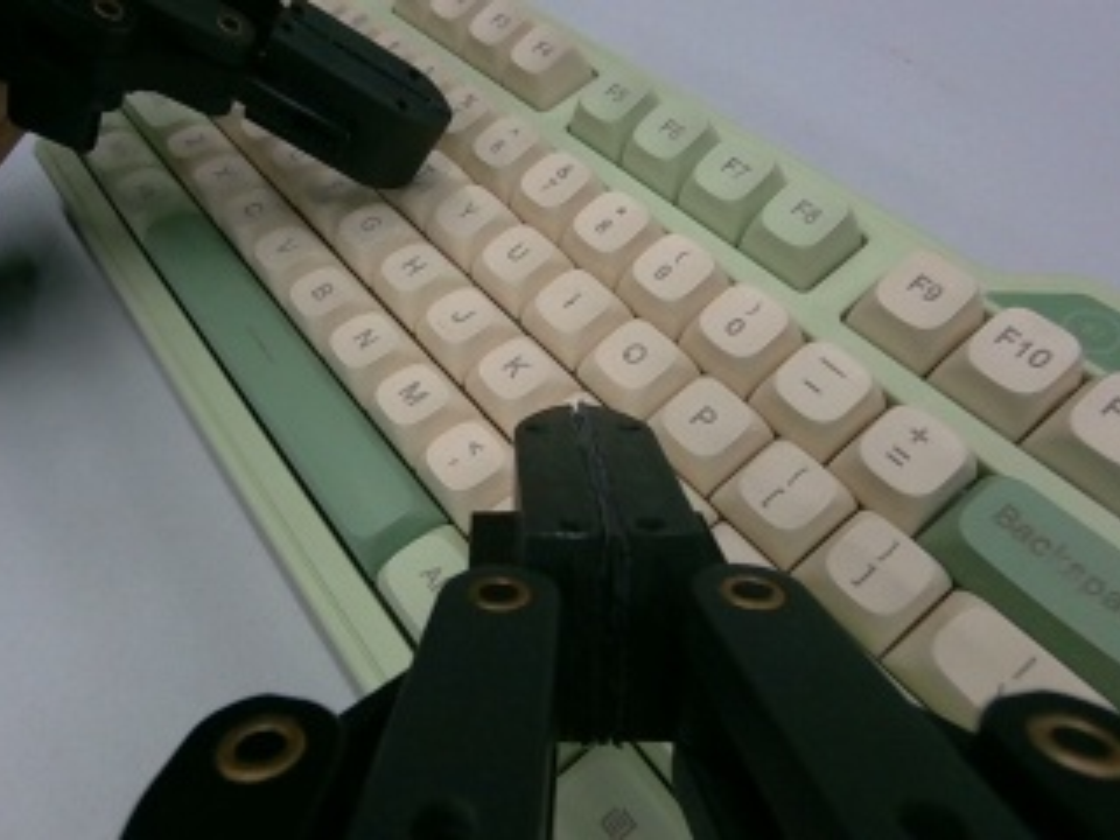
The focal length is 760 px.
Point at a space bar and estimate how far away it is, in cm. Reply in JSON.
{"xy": [379, 509], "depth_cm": 14.2}
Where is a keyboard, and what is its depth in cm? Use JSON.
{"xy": [957, 442], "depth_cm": 12.4}
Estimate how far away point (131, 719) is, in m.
0.155
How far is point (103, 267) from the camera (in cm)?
20.4
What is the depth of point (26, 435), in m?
0.200
